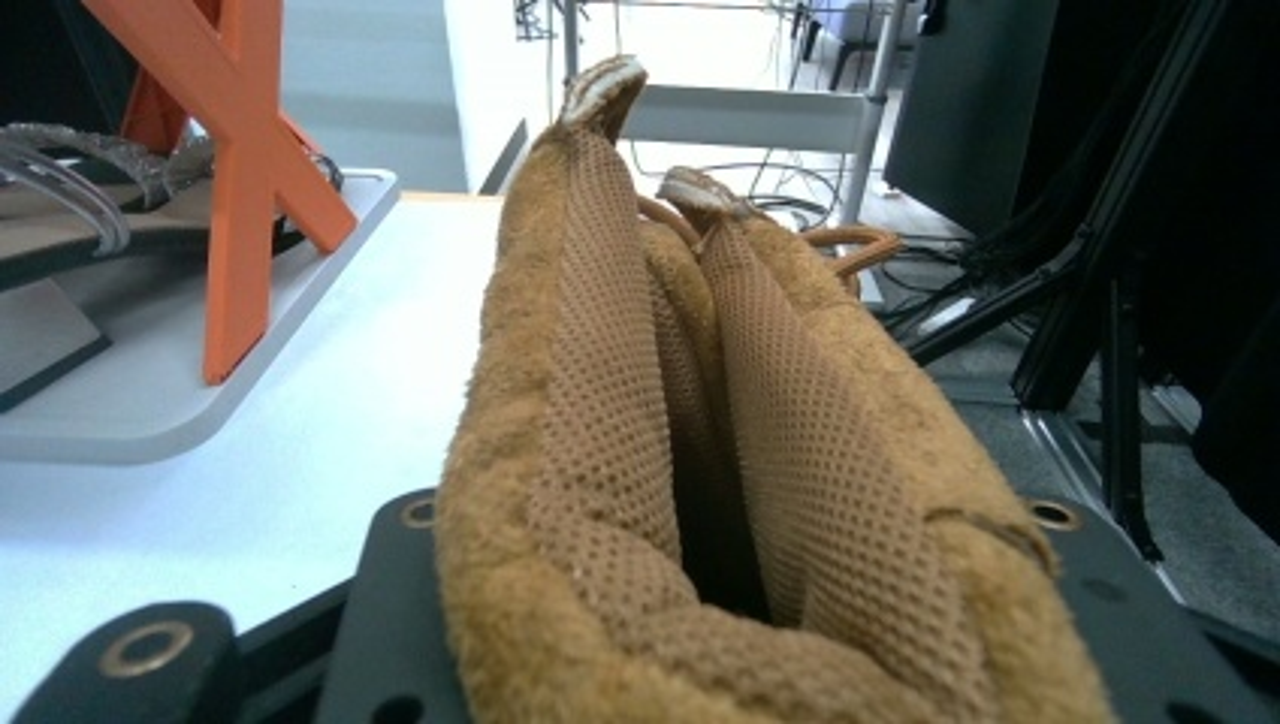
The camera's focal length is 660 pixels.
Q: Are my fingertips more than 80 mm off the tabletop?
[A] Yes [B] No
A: [A]
